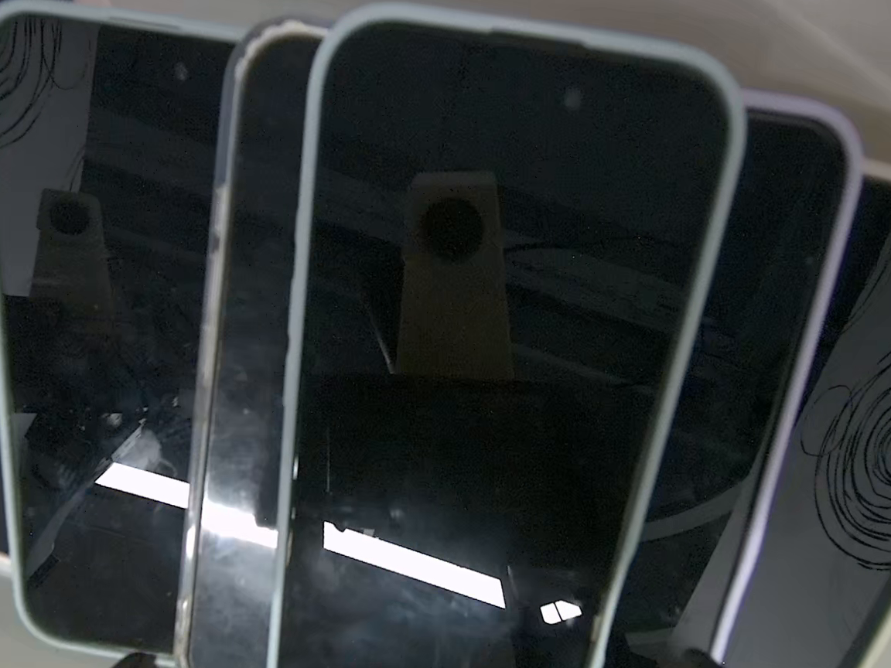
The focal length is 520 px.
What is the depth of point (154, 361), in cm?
12.3
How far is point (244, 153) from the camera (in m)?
0.103
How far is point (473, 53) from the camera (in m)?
0.092
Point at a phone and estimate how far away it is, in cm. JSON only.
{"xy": [93, 85], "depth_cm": 11.0}
